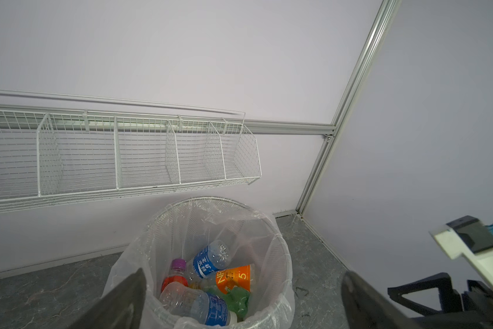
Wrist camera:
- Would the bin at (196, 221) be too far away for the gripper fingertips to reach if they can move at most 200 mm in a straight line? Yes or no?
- yes
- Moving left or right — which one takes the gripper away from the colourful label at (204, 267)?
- right
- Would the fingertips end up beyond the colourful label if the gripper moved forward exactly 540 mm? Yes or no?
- yes
